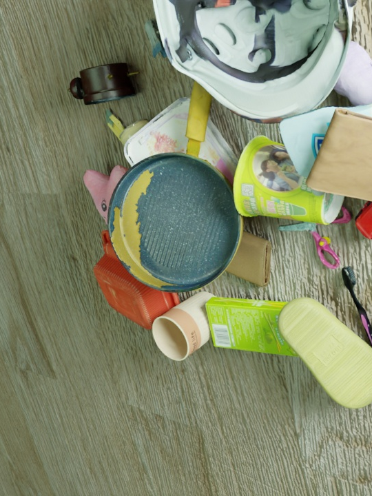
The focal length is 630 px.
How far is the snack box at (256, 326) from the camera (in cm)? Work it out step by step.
Endpoints: (206, 303), (296, 355)
Real size ≈ 16.8 cm
Size in pixels = √((296 - 206)² + (355 - 303)²) = 104 px
Distance from the camera = focal length · real size / size in pixels = 630 · 16.8 / 104 = 101.8 cm
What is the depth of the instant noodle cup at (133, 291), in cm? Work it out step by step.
Endpoints: (101, 233), (179, 303)
Real size ≈ 19.0 cm
Size in pixels = √((179 - 101)² + (303 - 233)²) = 105 px
Distance from the camera = focal length · real size / size in pixels = 630 · 19.0 / 105 = 114.0 cm
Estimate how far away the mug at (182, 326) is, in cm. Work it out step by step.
Endpoints: (152, 334), (213, 296)
Real size ≈ 12.5 cm
Size in pixels = √((213 - 152)² + (334 - 296)²) = 72 px
Distance from the camera = focal length · real size / size in pixels = 630 · 12.5 / 72 = 109.4 cm
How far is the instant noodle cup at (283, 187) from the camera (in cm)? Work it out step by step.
Endpoints: (233, 197), (344, 198)
Real size ≈ 14.6 cm
Size in pixels = √((344 - 233)² + (198 - 197)²) = 111 px
Distance from the camera = focal length · real size / size in pixels = 630 · 14.6 / 111 = 82.9 cm
